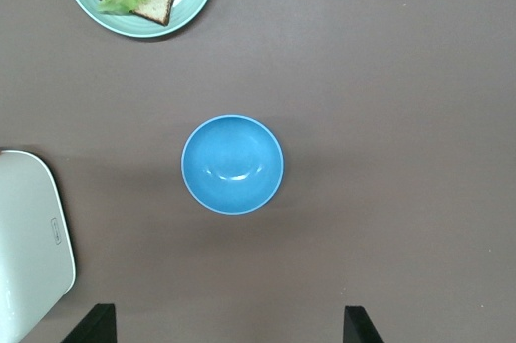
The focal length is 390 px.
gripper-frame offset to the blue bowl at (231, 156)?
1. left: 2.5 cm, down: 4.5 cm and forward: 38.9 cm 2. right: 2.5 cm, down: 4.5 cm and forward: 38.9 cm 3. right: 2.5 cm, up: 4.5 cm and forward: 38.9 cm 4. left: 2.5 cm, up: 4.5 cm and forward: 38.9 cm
4.
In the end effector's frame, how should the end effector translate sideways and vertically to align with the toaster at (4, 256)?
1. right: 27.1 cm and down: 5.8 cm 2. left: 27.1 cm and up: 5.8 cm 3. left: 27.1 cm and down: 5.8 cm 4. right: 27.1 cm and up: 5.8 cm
3.
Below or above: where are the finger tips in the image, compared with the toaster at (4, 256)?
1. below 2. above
1.
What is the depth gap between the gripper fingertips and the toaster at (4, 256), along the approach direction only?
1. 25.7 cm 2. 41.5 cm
1.
